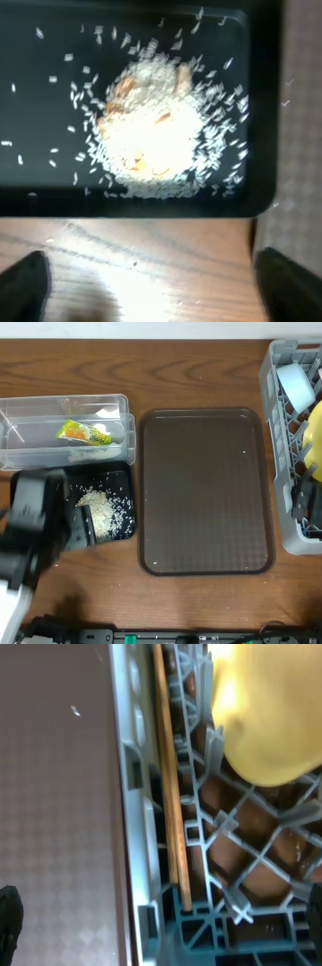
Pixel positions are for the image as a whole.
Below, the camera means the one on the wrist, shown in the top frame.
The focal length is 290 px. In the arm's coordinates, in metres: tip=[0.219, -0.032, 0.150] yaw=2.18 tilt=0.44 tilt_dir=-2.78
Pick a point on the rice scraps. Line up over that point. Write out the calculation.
Rice scraps: at (152, 134)
Spot straight below the gripper: (126, 194)
Offset right in the picture ≈ 0.019 m
Offset up in the picture ≈ 0.051 m
Picture right, in the arm's axes = (cos(yaw), sin(yaw)) = (cos(2.18), sin(2.18)) = (-0.572, 0.820)
Picture up, in the arm's axes = (-sin(yaw), cos(yaw)) = (-0.820, -0.572)
Move = offset right × picture right + offset up × picture up = 0.019 × (-0.572, 0.820) + 0.051 × (-0.820, -0.572) = (-0.053, -0.014) m
Goal = tip + move = (0.219, -0.032) + (-0.053, -0.014) = (0.166, -0.046) m
Length of the move = √((-0.053)² + (-0.014)²) = 0.055 m
Lined up to begin with (within 0.02 m)? 0.055 ≥ 0.02, so no
